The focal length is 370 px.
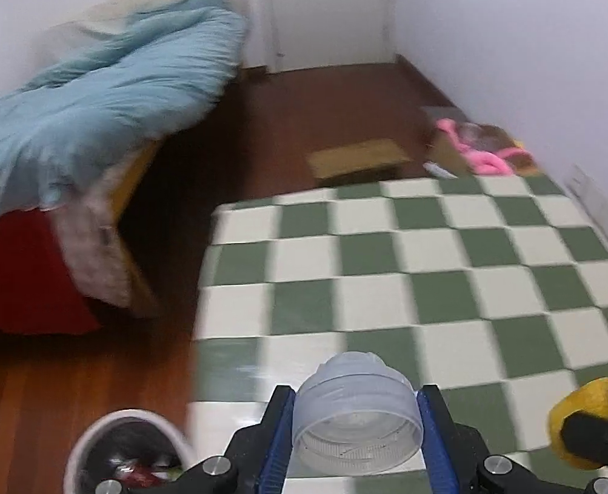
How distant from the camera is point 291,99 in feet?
6.835

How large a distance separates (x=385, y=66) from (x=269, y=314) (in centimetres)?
255.8

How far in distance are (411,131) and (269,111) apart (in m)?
0.785

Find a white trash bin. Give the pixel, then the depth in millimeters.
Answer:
(125, 459), 538 millimeters

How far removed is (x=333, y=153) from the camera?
1.107 meters

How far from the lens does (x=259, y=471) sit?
0.078m

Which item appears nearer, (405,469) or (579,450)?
(579,450)

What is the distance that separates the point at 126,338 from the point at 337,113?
1.479 metres

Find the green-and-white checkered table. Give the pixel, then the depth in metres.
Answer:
(412,262), 0.439 metres

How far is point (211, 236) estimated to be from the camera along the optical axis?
1220mm

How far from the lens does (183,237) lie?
123.8 cm

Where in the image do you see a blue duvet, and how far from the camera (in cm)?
(66, 129), 60.5 cm

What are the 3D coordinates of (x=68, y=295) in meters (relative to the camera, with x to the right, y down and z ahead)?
(-0.602, 0.098, 0.803)

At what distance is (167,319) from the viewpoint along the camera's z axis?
98.8 cm

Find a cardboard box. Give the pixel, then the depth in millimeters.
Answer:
(357,160), 1068 millimeters

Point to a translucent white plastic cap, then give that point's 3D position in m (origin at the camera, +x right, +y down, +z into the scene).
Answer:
[357, 421], at (0.015, 0.050, 0.098)

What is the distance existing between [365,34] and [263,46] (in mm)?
732

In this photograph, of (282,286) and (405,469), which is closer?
(405,469)

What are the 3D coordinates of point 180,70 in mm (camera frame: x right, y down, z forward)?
(-426, -596, 1104)

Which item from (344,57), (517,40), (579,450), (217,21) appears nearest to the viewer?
(579,450)

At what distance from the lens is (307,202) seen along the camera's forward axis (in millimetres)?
552

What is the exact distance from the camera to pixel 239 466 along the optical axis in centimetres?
8.0
